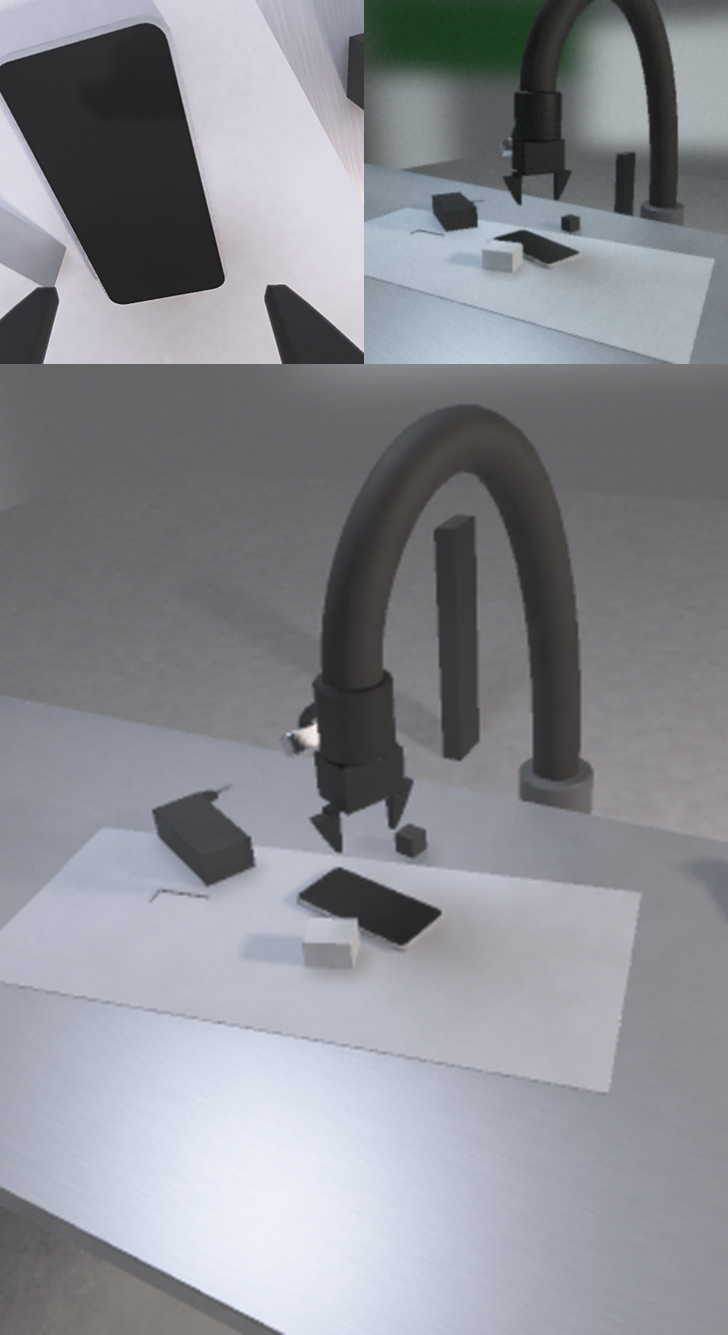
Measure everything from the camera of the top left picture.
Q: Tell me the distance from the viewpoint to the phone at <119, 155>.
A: Approx. 15.3cm.
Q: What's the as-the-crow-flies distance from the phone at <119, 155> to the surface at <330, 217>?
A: Approx. 11.6cm.
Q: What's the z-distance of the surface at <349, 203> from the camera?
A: Approx. 18.5cm.
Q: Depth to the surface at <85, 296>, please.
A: Approx. 21.6cm.
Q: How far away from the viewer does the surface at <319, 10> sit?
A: Approx. 13.6cm.
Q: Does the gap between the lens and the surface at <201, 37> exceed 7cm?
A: Yes.
